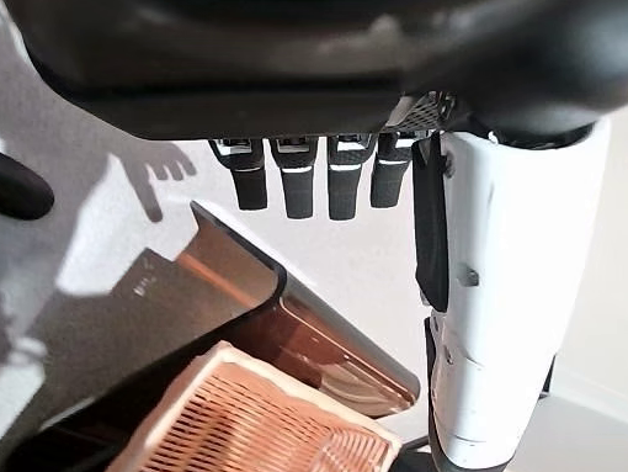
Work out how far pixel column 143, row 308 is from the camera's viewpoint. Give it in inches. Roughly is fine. 20 inches
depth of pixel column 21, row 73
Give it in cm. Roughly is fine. 42 centimetres
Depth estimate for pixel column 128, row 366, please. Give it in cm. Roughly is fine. 51 centimetres
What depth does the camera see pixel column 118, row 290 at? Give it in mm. 494 millimetres
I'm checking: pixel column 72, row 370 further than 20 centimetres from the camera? Yes
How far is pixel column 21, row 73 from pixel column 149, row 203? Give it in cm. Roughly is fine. 18 centimetres
